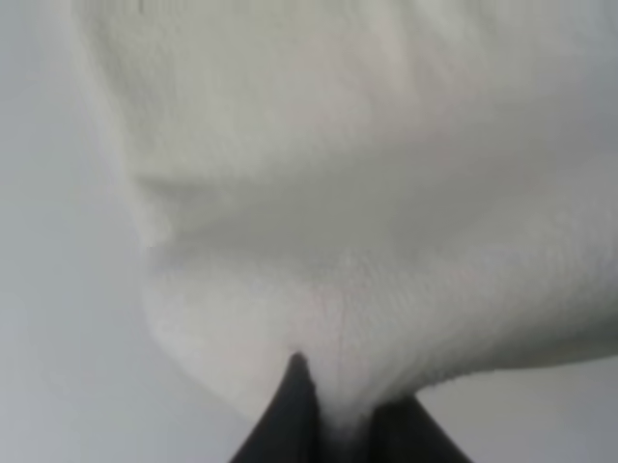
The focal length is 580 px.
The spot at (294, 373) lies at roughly 109 millimeters from the camera.
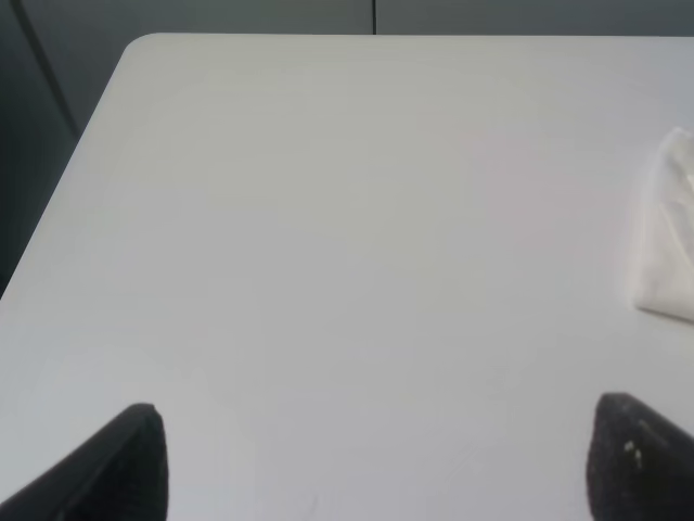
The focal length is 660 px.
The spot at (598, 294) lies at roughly 453 millimeters from the camera.
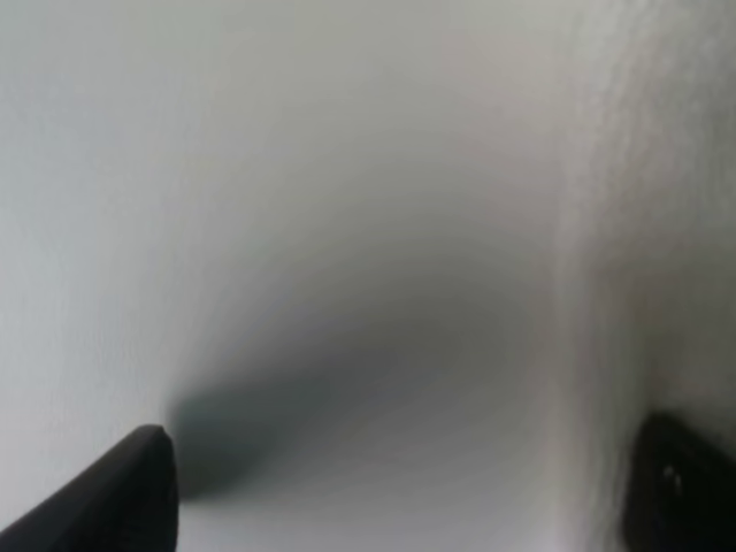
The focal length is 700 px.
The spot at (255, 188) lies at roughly 111 millimeters from the camera.
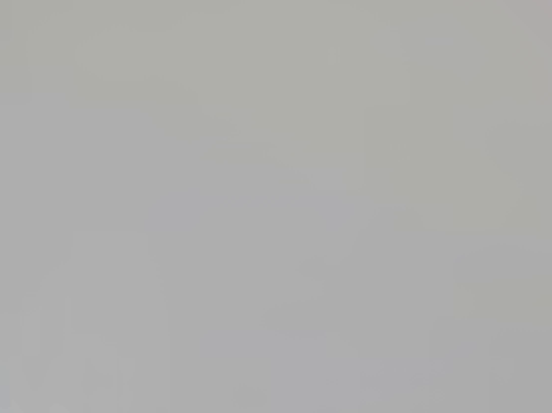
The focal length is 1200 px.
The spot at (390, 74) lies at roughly 512 millimeters from the camera.
